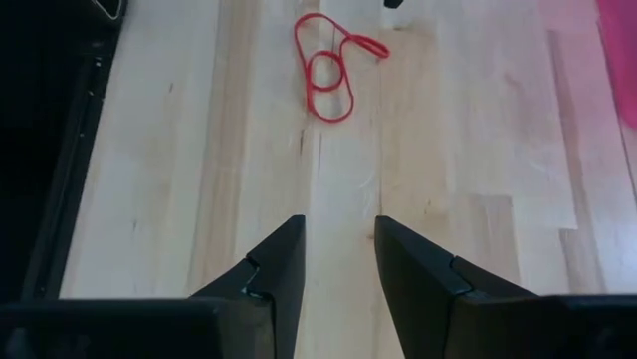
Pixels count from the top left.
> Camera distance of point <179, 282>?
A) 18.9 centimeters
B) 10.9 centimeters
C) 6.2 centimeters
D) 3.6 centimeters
A
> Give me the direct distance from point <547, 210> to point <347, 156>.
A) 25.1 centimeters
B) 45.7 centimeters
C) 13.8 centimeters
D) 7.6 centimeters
C
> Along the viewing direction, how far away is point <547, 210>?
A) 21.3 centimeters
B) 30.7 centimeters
A
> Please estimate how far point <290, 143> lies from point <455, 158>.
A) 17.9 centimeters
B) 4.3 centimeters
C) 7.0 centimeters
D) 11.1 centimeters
D
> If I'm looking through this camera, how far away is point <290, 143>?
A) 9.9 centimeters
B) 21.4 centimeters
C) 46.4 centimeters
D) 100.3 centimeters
B
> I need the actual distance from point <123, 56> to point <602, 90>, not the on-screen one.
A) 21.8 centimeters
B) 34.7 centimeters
B
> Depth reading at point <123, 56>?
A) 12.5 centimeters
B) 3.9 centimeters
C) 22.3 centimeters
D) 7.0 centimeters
C
